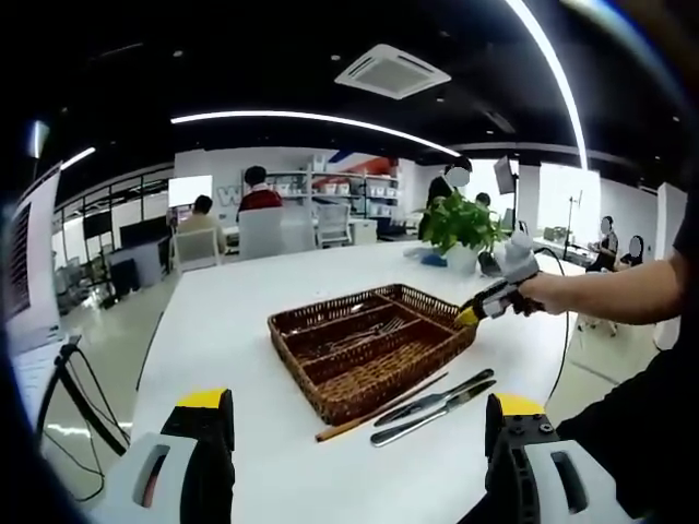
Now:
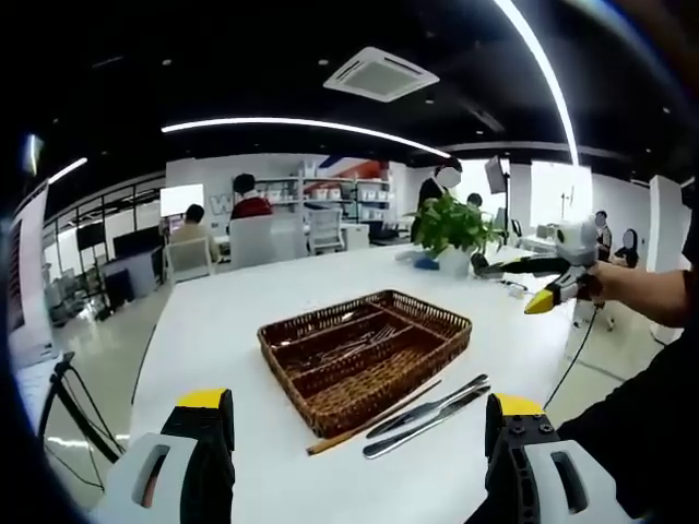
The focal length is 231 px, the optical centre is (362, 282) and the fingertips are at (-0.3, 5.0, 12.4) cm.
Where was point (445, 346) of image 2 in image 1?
[452, 339]
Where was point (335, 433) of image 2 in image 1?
[344, 421]
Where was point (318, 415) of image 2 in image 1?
[329, 401]
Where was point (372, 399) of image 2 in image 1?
[382, 387]
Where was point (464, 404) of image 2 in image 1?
[470, 396]
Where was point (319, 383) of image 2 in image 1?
[329, 371]
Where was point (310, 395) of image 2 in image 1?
[320, 383]
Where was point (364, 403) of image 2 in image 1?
[373, 391]
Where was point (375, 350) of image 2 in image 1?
[384, 341]
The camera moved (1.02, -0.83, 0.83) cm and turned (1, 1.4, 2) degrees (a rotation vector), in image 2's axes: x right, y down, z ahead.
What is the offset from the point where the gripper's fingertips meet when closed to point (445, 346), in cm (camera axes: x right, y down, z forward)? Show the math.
Same point in image 1: (452, 339)
Lens distortion: small
Without the rotation = (452, 339) rotated by (-1, -1.4, -2) degrees = (448, 340)
Disparity in y = 340 - 346 = -6 px, too small to triangulate
Depth ~ 35.0 cm
Right of the camera ~ 13.5 cm
Down from the camera ~ 10.4 cm
Offset = (right, down, depth) - fingertips = (13.5, 10.4, 35.0) - (-0.3, 5.0, 12.4) = (13.8, 5.4, 22.6) cm
Is that point where the fingertips would close? no
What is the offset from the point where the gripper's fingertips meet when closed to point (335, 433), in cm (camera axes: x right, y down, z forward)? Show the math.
Same point in image 1: (344, 421)
Lens distortion: too large to triangulate
Depth ~ 24.3 cm
Right of the camera ~ -3.3 cm
Down from the camera ~ 18.9 cm
Offset = (right, down, depth) - fingertips = (-3.3, 18.9, 24.3) - (-0.3, 5.0, 12.4) = (-3.0, 13.9, 11.9) cm
Is that point where the fingertips would close? no
